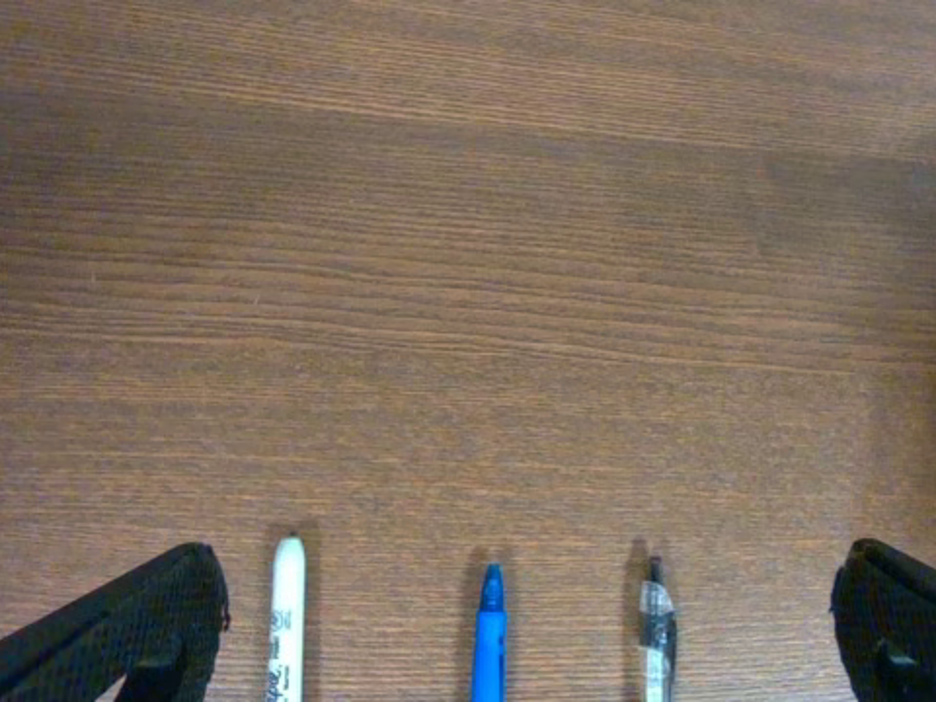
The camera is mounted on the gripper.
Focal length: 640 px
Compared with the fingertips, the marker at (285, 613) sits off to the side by 3.6 inches to the left.
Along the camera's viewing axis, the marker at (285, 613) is 9.0 inches out.
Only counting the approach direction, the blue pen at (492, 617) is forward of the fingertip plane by 3.7 inches.
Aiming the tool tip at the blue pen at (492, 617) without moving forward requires 0.7 inches to the left and 4.6 inches down.
